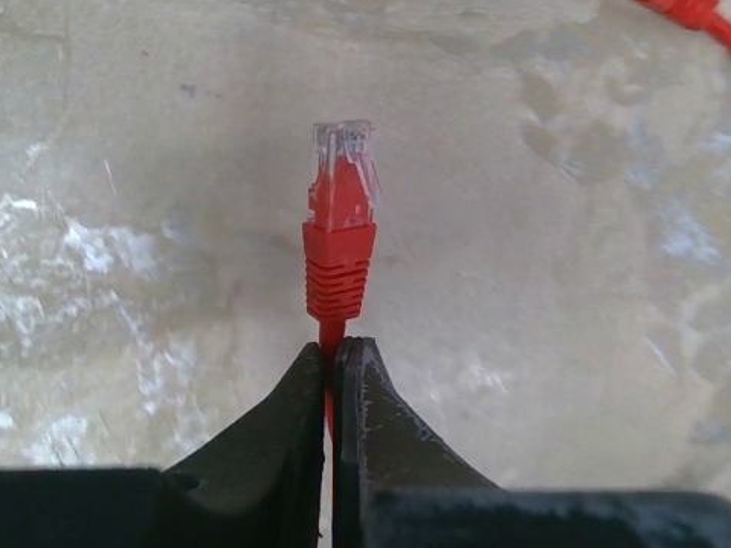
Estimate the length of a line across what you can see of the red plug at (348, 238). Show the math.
Actual size ≈ 1.4 cm
Edge pixels: (304, 234), (373, 241)
Apparent size = √((373 − 304)² + (241 − 234)²) = 69 px
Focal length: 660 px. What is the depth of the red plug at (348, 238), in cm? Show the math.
Depth = focal length × actual size / apparent size = 660 × 1.4 / 69 = 13.4 cm
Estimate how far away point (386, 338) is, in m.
0.182
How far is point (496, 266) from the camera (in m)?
0.187
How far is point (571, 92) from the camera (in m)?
0.181
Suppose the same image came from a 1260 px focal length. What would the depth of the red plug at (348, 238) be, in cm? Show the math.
Depth = focal length × actual size / apparent size = 1260 × 1.4 / 69 = 25.6 cm
